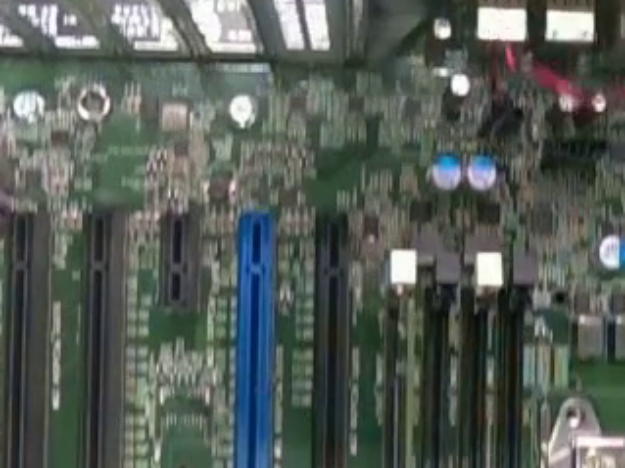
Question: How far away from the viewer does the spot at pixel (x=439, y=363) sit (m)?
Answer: Around 0.209 metres.

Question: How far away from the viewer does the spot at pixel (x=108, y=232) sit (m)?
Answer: Around 0.212 metres.

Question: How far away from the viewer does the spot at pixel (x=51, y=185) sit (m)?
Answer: Around 0.221 metres.

